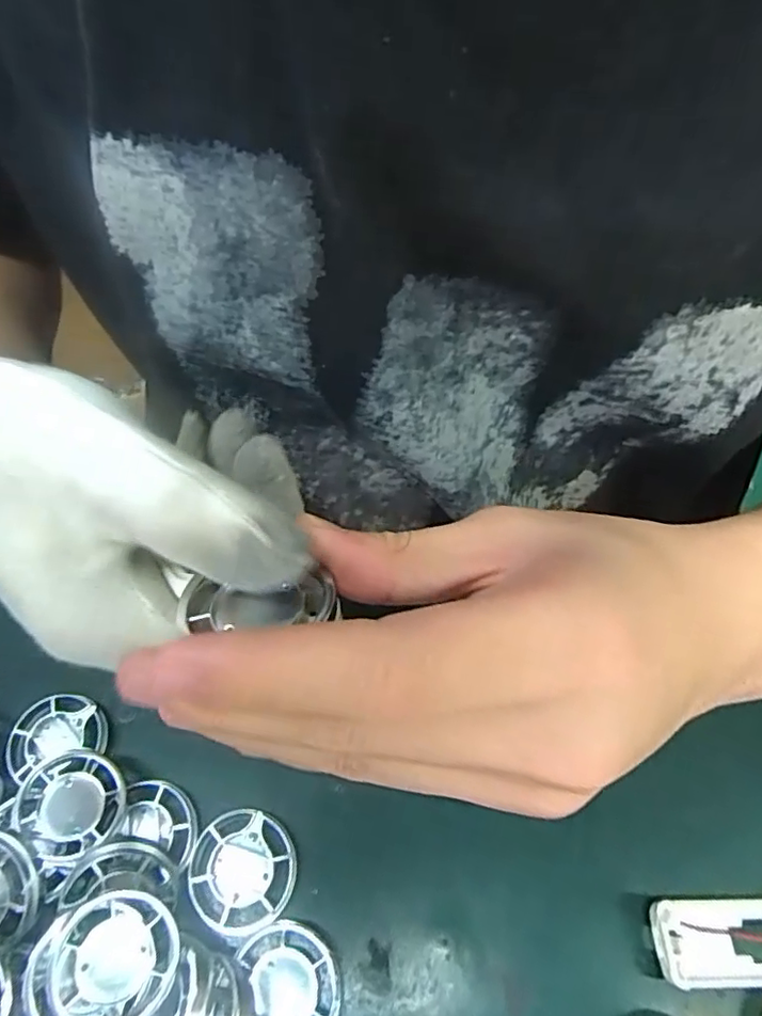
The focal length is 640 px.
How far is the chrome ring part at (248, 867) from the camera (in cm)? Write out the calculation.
Edge pixels: (239, 808), (239, 942)
True size ≈ 4.9 cm
Size in the image = 942 − 808 = 134 px
Depth = focal length × true size / size in the image = 640 × 4.9 / 134 = 23.4 cm
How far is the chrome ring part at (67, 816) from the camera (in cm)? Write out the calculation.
Edge pixels: (23, 840), (116, 767)
True size ≈ 4.4 cm
Size in the image = √((116 − 23)² + (840 − 767)²) = 118 px
Depth = focal length × true size / size in the image = 640 × 4.4 / 118 = 23.9 cm
